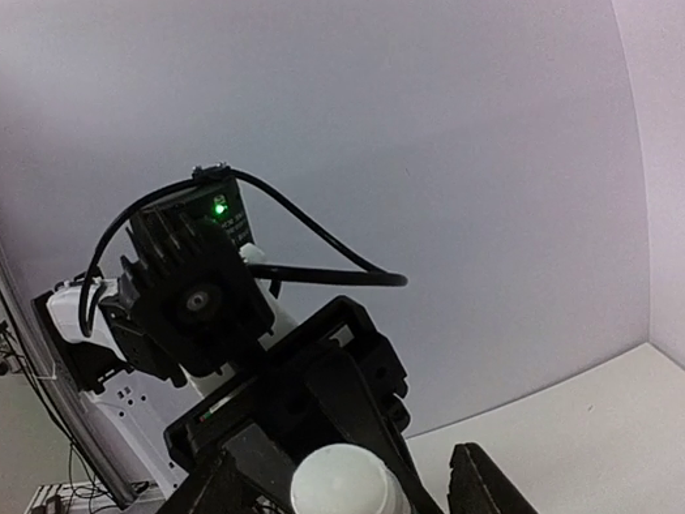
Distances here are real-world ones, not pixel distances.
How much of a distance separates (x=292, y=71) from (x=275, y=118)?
6.7 cm

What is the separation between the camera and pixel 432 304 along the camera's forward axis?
666mm

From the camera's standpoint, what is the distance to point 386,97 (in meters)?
0.575

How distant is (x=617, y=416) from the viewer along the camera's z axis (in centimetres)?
60.1

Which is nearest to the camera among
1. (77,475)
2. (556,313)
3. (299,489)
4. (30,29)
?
(299,489)

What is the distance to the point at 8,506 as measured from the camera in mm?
1102

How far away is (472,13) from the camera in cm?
54.7

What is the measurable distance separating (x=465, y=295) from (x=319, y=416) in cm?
53.1

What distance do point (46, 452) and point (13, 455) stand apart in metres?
0.203

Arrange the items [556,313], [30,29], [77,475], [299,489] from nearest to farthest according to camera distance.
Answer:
[299,489] < [30,29] < [556,313] < [77,475]

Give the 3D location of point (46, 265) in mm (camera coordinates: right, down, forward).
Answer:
(-465, 17, 600)

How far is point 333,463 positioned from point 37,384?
845mm

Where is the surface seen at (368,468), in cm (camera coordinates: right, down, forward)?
(0.5, 4.0, 7.9)

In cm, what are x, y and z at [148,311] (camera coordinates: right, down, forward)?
(-5.4, 1.5, 11.6)

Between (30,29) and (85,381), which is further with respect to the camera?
(30,29)

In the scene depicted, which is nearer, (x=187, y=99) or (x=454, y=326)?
(x=187, y=99)

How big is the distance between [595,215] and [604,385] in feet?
0.985

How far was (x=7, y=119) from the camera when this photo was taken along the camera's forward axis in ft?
1.740

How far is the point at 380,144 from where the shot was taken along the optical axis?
0.592 meters

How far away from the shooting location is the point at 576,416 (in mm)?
639

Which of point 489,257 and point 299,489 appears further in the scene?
point 489,257

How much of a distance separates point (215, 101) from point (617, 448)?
2.504 feet

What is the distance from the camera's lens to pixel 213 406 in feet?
0.570
